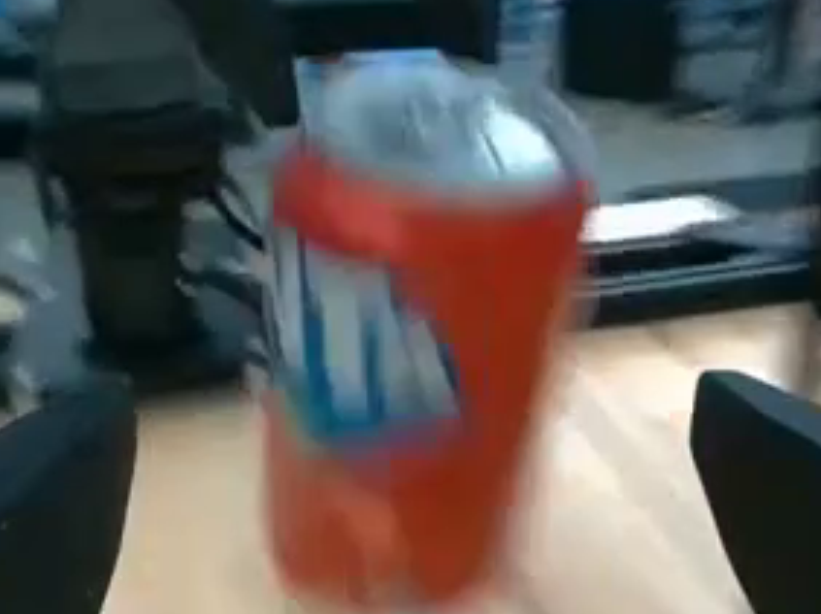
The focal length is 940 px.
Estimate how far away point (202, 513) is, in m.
0.361
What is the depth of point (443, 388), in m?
0.163
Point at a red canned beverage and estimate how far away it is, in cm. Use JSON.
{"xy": [432, 184], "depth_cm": 15.8}
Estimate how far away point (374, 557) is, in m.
0.174
